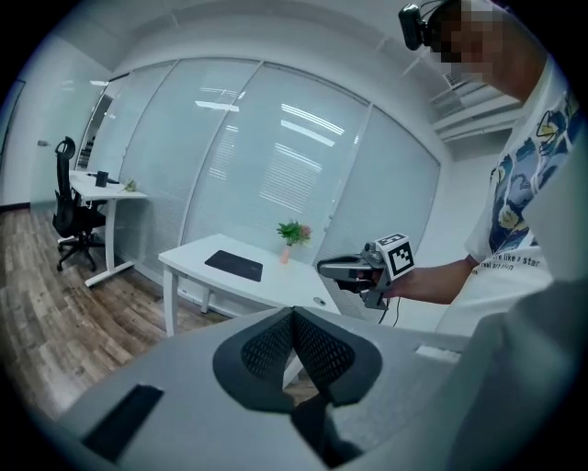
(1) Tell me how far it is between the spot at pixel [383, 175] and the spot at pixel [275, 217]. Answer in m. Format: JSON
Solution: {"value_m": 1.107}
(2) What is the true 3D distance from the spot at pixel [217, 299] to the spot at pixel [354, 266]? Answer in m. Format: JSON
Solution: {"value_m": 1.400}
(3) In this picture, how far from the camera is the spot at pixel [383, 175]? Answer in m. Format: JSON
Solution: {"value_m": 1.149}
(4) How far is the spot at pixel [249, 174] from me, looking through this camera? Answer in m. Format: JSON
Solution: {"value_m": 1.031}
